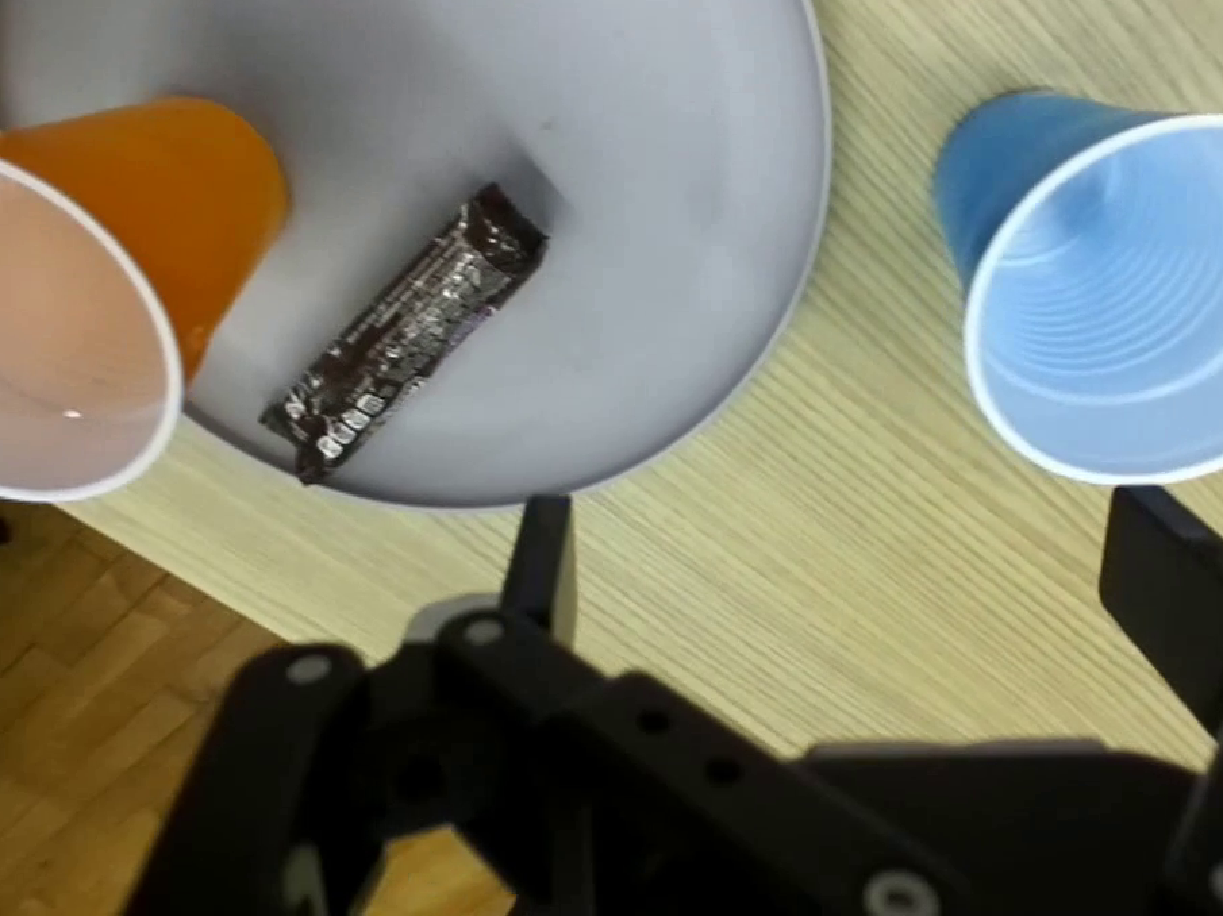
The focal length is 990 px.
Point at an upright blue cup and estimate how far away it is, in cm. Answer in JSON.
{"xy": [1173, 293], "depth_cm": 28.4}
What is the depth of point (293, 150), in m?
0.33
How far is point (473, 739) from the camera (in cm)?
10.6
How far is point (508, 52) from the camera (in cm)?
31.0
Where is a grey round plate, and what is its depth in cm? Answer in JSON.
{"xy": [647, 241], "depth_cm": 33.9}
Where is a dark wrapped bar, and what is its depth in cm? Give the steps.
Pixel: (410, 337)
Edges: (370, 304), (435, 369)
Apparent size = sqrt((435 - 370)**2 + (369 - 304)**2) = 92 px
Real size ~ 3.0 cm
Distance = focal length * real size / apparent size = 990 * 3.0 / 92 = 32.3 cm
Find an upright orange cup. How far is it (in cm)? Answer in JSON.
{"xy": [188, 200], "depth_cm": 26.2}
